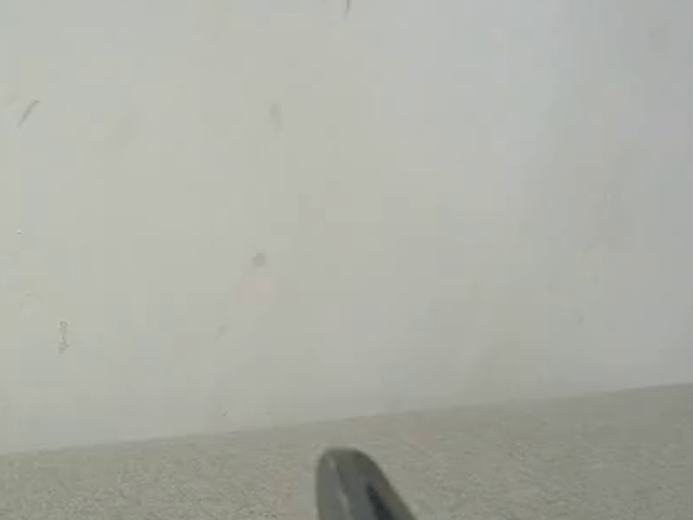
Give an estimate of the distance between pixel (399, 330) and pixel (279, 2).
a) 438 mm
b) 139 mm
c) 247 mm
c
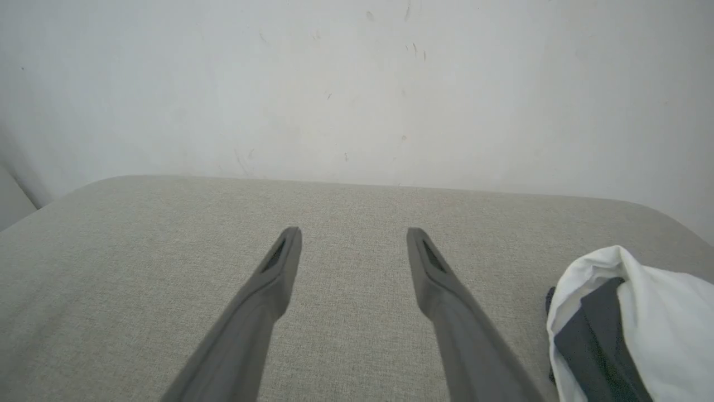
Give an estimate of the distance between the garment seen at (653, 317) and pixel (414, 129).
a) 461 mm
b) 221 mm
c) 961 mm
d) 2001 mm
a
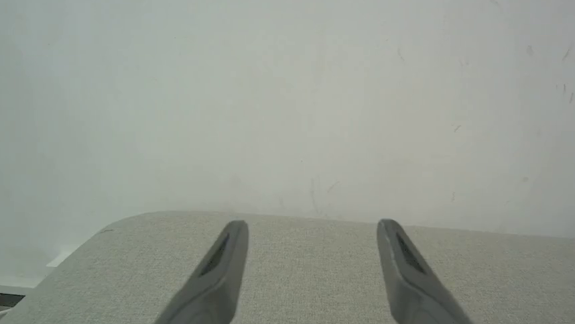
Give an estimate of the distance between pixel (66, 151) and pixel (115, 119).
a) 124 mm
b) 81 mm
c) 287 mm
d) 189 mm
a
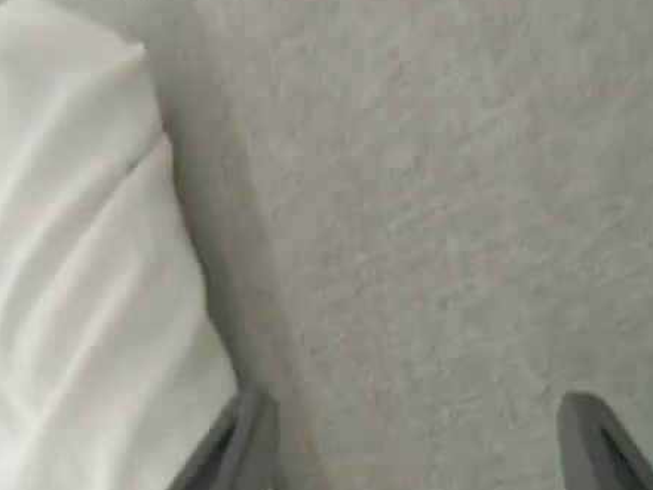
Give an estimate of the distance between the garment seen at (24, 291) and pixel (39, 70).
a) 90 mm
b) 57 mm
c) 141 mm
b
